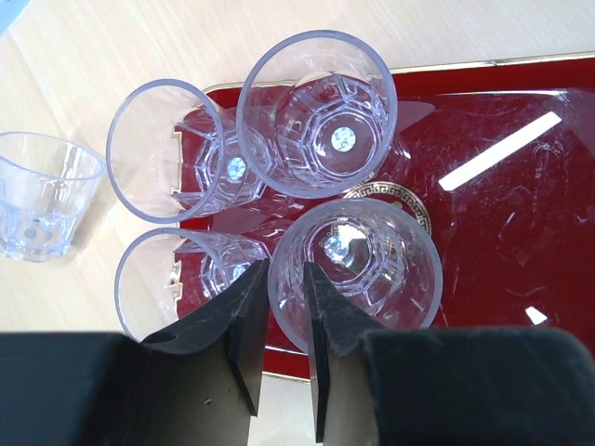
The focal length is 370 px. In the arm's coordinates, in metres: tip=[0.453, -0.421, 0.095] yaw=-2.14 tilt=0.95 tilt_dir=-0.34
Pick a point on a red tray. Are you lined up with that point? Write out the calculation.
Red tray: pixel (513, 231)
Spot straight below the gripper: (325, 258)
Error right in the image: about 0.098 m
Error up in the image: about 0.014 m
Image right, in the arm's axes = (cos(yaw), sin(yaw)) = (cos(-2.14), sin(-2.14)) = (-0.539, -0.842)
Image up, in the arm's axes = (-sin(yaw), cos(yaw)) = (0.842, -0.539)
Move = error right * image right + error up * image up = 0.098 * (-0.539, -0.842) + 0.014 * (0.842, -0.539) = (-0.041, -0.090) m
New position = tip + move = (0.453, -0.421) + (-0.041, -0.090) = (0.412, -0.511) m
Distance to move = sqrt((-0.041)^2 + (-0.090)^2) = 0.099 m
Lined up (within 0.02 m)? 0.099 >= 0.02, so no
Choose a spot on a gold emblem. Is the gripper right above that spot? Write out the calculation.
Gold emblem: pixel (407, 202)
Spot straight below the gripper: (325, 258)
Error right in the image: about 0.047 m
Error up in the image: about 0.031 m
Image right, in the arm's axes = (cos(yaw), sin(yaw)) = (cos(-2.14), sin(-2.14)) = (-0.539, -0.842)
Image up, in the arm's axes = (-sin(yaw), cos(yaw)) = (0.842, -0.539)
Move = error right * image right + error up * image up = 0.047 * (-0.539, -0.842) + 0.031 * (0.842, -0.539) = (0.001, -0.056) m
New position = tip + move = (0.453, -0.421) + (0.001, -0.056) = (0.454, -0.477) m
Distance to move = sqrt(0.001^2 + (-0.056)^2) = 0.056 m
Lined up (within 0.02 m)? 0.056 >= 0.02, so no
